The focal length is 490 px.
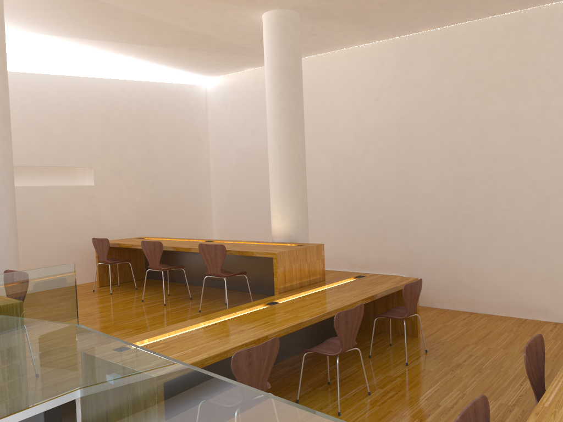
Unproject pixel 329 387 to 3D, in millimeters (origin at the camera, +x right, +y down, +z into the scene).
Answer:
(373, 1371, 3781)

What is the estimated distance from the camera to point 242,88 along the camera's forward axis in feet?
26.5

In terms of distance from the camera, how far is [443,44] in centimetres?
592

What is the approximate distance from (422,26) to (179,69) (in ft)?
12.8

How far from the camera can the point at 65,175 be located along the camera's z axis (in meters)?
6.90

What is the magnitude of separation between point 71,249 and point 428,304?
4849mm

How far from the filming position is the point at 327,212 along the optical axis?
714cm

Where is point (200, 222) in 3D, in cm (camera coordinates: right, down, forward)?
(-142, 21, 853)

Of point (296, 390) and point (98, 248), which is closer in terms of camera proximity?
point (296, 390)

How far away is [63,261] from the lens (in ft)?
21.8

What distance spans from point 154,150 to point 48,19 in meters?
2.64

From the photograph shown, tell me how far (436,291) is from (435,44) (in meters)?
3.06

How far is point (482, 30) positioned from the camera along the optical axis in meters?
5.63

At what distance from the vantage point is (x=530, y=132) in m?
5.36

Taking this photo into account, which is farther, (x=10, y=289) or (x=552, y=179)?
(x=552, y=179)

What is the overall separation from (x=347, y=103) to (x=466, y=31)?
177cm

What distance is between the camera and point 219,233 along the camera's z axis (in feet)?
28.4

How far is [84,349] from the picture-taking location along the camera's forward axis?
9.51 ft

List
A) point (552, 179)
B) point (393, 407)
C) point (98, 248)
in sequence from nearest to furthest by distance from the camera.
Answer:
1. point (393, 407)
2. point (552, 179)
3. point (98, 248)

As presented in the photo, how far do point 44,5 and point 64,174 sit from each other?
97.1 inches

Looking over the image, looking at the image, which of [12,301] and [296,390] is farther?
[296,390]

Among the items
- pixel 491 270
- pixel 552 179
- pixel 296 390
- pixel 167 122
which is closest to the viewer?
pixel 296 390

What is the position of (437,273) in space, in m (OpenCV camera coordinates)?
(1.96, 0.79, 6.13)
